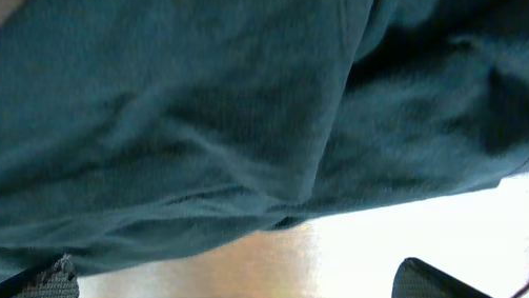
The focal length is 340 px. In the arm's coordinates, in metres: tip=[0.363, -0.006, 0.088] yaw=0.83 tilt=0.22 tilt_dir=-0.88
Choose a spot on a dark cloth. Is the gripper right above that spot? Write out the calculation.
Dark cloth: at (203, 101)
Spot straight below the gripper: (241, 109)
Error right in the image ≈ -0.018 m
Error up in the image ≈ 0.002 m
Image right, in the arm's axes = (cos(yaw), sin(yaw)) = (cos(0.83), sin(0.83)) = (0.675, 0.738)
Image up, in the arm's axes = (-sin(yaw), cos(yaw)) = (-0.738, 0.675)
Move = error right × image right + error up × image up = -0.018 × (0.675, 0.738) + 0.002 × (-0.738, 0.675) = (-0.014, -0.012) m
New position = tip + move = (0.363, -0.006) + (-0.014, -0.012) = (0.349, -0.018) m
Length of the move = √((-0.014)² + (-0.012)²) = 0.018 m
Lined up (within 0.02 m)? 0.018 < 0.02, so yes
